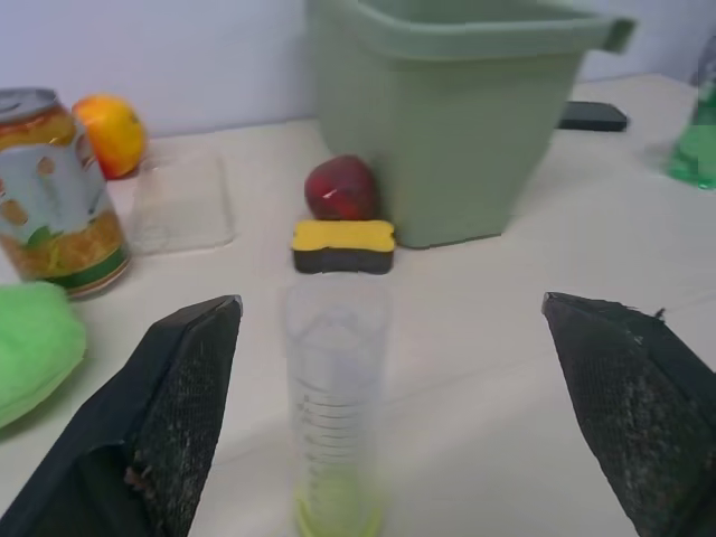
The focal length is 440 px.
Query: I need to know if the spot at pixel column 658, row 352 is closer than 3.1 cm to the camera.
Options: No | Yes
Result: No
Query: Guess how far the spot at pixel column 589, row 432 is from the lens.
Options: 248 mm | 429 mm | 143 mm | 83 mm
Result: 83 mm
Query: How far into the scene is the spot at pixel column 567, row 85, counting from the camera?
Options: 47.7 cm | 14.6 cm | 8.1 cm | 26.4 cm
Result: 26.4 cm
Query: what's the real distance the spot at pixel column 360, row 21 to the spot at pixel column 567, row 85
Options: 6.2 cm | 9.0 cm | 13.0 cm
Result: 13.0 cm
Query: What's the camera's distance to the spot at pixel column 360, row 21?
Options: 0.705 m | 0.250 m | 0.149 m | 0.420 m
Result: 0.250 m
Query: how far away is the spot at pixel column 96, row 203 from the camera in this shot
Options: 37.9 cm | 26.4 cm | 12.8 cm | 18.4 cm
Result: 26.4 cm
